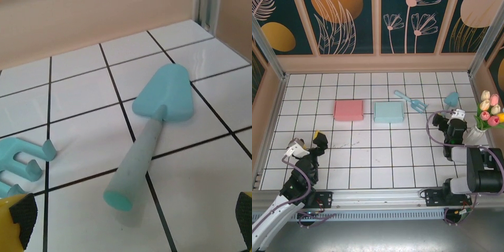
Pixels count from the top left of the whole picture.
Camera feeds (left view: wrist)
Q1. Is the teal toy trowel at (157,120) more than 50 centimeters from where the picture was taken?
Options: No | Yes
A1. No

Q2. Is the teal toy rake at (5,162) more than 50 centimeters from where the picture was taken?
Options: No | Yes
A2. No

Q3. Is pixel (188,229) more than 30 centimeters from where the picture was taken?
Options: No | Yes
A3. No

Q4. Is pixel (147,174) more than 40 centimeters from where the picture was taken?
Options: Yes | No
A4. No

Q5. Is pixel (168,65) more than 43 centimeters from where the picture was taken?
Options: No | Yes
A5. No

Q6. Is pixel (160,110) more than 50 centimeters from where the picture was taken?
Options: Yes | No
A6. No

